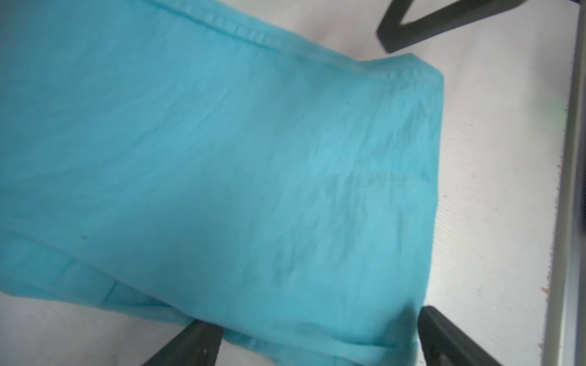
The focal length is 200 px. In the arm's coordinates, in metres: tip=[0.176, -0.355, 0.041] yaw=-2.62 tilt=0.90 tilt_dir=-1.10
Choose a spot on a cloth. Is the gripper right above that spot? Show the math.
Cloth: pixel (218, 162)
Where the gripper would land: (304, 307)
Offset right in the image: about -0.048 m
Offset up in the image: about 0.067 m
Image right, in the arm's axes = (cos(yaw), sin(yaw)) = (cos(-2.62), sin(-2.62)) = (-0.867, -0.498)
Image up, in the arm's axes = (-sin(yaw), cos(yaw)) = (0.498, -0.867)
Move = offset right * image right + offset up * image up = -0.048 * (-0.867, -0.498) + 0.067 * (0.498, -0.867) = (0.075, -0.034) m
New position = tip + move = (0.176, -0.355) + (0.075, -0.034) = (0.251, -0.389) m
Distance to move = sqrt(0.075^2 + (-0.034)^2) = 0.082 m
Lined up (within 0.02 m)? 0.082 >= 0.02, so no
